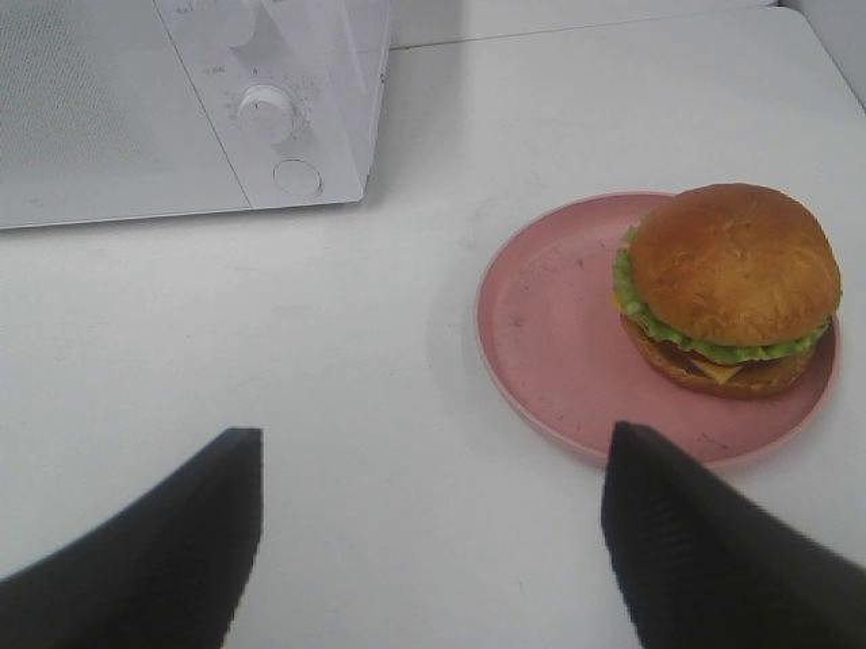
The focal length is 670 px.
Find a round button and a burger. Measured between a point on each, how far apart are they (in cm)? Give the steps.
Round button: pixel (295, 176), depth ≈ 51.0 cm
Burger: pixel (728, 284), depth ≈ 33.5 cm
Difference across the image ≈ 26.3 cm
Depth difference = 51.0 − 33.5 = 17.5 cm
Distance = √(difference across the image² + depth difference²) = √(26.3² + 17.5²) = 31.6 cm
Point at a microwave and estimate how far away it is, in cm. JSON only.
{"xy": [145, 108], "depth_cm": 47.0}
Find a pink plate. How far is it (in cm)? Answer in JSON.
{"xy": [560, 357], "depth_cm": 42.4}
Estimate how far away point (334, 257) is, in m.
0.517
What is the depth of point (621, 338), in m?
0.426
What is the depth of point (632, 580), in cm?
10.8
